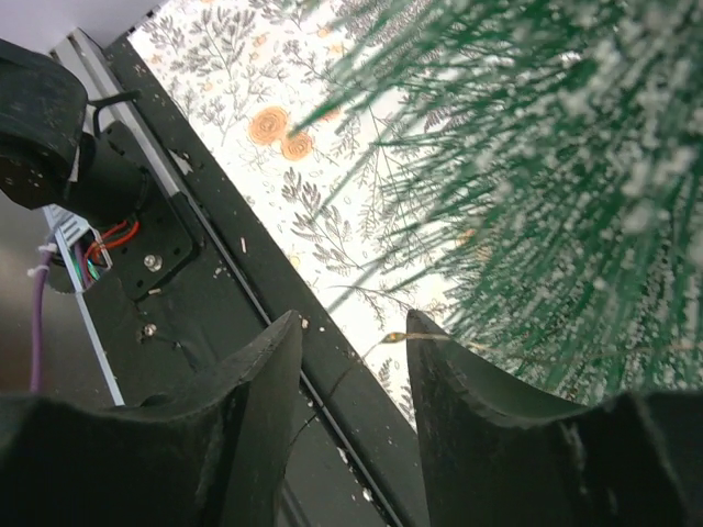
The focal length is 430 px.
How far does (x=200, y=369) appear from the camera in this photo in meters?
0.308

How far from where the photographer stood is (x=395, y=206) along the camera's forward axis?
30.6 centimetres

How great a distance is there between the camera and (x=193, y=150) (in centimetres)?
39.6

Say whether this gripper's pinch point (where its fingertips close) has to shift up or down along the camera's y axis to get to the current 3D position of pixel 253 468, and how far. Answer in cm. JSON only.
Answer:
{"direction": "down", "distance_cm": 1.8}

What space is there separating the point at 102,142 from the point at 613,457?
39.9cm

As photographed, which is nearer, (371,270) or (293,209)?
(371,270)

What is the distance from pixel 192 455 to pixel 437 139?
300mm

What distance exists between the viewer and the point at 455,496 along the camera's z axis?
0.075 metres

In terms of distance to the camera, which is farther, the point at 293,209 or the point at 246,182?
the point at 246,182

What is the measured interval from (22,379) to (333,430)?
27.6cm

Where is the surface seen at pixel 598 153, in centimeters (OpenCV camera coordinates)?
(16.8, -8.0, 29.5)

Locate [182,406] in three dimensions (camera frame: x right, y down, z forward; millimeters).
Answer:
(-28, 23, 70)

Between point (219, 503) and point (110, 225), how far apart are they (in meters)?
0.366

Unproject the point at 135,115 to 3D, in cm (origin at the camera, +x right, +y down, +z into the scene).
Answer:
(-22.5, -15.6, 43.6)

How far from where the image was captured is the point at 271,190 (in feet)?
1.138

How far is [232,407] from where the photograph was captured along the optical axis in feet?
0.232

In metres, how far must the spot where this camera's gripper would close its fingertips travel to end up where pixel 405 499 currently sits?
0.150

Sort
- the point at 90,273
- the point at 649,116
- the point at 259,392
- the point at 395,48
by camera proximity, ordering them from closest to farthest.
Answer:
the point at 259,392 → the point at 649,116 → the point at 395,48 → the point at 90,273

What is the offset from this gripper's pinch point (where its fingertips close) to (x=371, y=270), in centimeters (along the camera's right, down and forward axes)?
(1.3, -1.8, 14.6)

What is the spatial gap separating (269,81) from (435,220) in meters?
0.215

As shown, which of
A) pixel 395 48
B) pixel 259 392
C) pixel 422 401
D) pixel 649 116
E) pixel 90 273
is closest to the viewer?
pixel 259 392

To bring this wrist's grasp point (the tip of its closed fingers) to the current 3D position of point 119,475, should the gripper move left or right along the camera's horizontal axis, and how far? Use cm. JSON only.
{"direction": "left", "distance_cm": 2.2}

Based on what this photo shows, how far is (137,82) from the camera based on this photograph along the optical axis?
0.469 meters

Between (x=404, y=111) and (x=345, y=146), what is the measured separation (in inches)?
2.09

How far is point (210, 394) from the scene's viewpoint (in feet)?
0.259

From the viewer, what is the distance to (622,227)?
278mm
